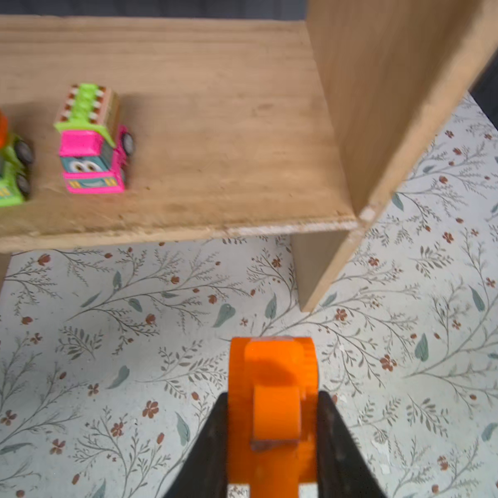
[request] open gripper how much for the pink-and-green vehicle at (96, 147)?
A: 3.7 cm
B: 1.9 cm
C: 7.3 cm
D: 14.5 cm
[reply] A: 3.7 cm
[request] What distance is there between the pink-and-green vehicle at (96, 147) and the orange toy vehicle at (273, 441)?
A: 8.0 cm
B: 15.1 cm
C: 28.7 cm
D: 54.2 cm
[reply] B: 15.1 cm
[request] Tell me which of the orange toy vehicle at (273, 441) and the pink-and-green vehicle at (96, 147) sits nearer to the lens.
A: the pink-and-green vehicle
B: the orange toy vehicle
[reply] B: the orange toy vehicle
